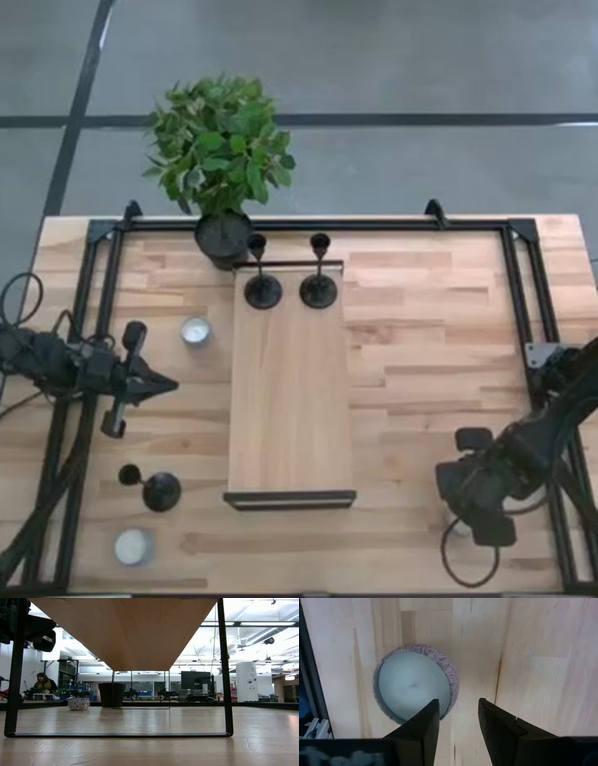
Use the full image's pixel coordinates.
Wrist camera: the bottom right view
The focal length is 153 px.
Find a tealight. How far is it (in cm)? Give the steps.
Location: (413, 689)
Endpoints: (373, 687), (458, 678)
Apparent size = sqrt((458 - 373)^2 + (687 - 678)^2) = 85 px
True size ≈ 7.1 cm
Depth = focal length * true size / apparent size = 153 * 7.1 / 85 = 12.8 cm
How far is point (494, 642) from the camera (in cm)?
11.9
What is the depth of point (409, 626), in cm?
12.7
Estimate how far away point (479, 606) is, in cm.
11.3
